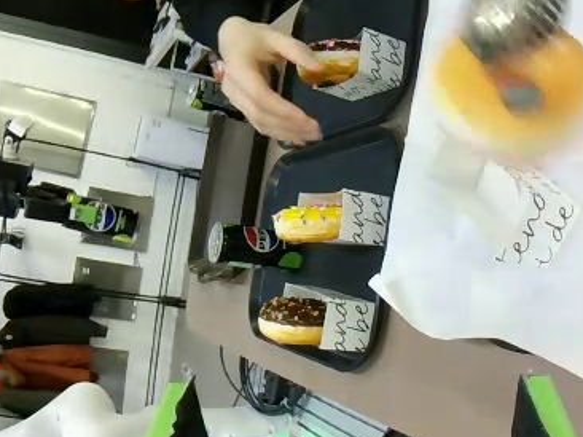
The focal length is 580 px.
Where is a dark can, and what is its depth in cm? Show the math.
Position in the image: (236, 244)
Edge pixels: (207, 241), (300, 255)
Apparent size = sqrt((300 - 207)^2 + (255 - 241)^2) = 94 px
Real size ≈ 11.9 cm
Distance from the camera = focal length * real size / apparent size = 580 * 11.9 / 94 = 73.4 cm
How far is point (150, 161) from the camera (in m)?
3.631
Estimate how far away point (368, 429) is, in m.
0.798
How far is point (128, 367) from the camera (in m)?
3.638
